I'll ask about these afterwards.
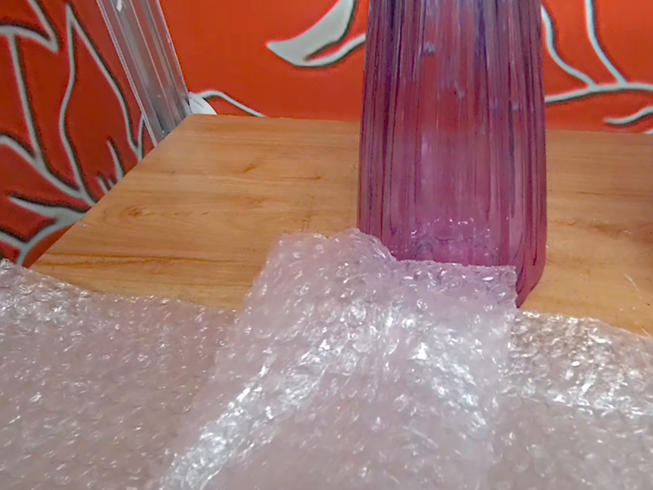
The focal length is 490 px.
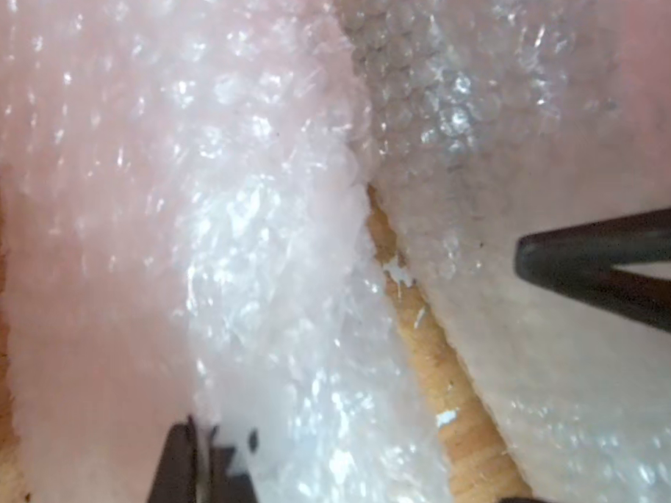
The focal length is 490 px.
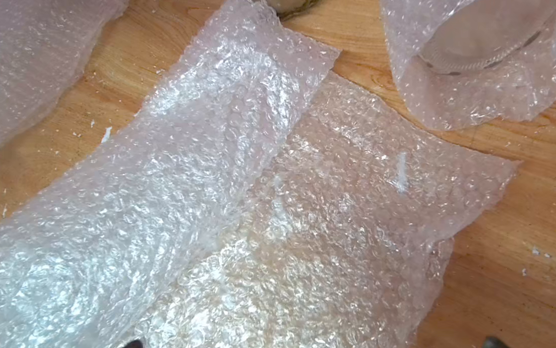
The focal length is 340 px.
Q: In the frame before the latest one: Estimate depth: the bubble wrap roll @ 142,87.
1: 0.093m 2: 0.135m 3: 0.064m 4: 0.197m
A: 1: 0.093m
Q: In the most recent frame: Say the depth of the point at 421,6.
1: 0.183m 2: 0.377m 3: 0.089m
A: 1: 0.183m
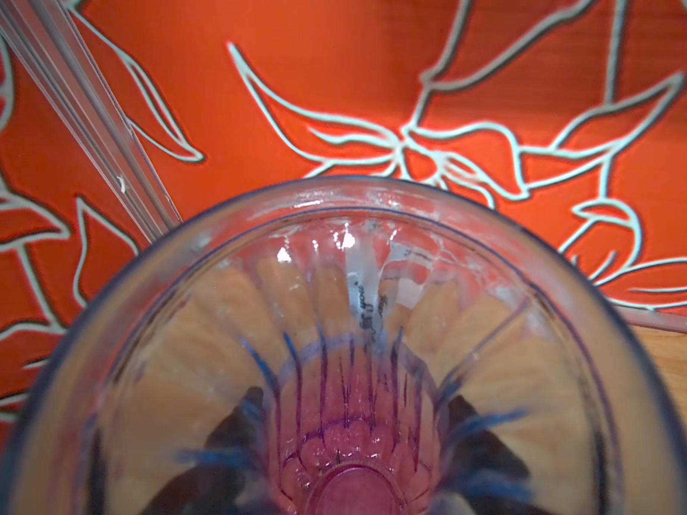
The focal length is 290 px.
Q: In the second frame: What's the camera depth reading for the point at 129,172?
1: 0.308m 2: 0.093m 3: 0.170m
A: 2: 0.093m
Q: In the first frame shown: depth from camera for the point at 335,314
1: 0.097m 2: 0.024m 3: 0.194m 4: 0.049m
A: 3: 0.194m
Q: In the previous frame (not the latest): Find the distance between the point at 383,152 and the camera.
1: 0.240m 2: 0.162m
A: 1: 0.240m
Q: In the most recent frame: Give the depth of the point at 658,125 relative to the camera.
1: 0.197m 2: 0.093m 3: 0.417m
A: 1: 0.197m
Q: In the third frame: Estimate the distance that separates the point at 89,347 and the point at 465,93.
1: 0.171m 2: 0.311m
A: 2: 0.311m
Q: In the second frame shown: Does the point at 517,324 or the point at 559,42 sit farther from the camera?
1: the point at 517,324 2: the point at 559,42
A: 1: the point at 517,324
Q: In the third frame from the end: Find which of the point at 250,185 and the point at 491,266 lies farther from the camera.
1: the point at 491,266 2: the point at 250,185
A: 1: the point at 491,266
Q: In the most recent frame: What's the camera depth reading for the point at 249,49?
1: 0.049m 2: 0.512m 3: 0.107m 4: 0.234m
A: 4: 0.234m
